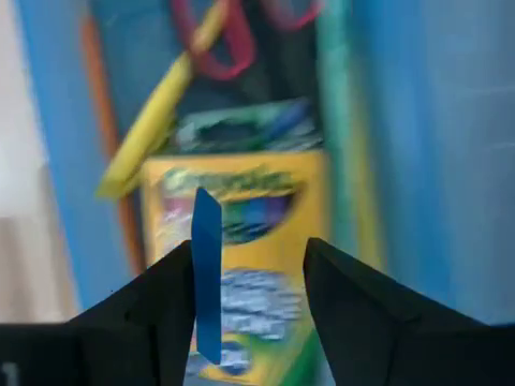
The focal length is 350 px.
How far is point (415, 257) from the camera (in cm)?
16.3
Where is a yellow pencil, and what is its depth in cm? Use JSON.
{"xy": [149, 119], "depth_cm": 16.2}
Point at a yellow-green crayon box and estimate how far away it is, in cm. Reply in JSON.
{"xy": [243, 241], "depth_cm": 13.4}
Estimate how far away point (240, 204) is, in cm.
13.3
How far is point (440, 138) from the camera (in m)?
0.157
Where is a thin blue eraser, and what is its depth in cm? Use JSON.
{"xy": [207, 269], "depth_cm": 9.3}
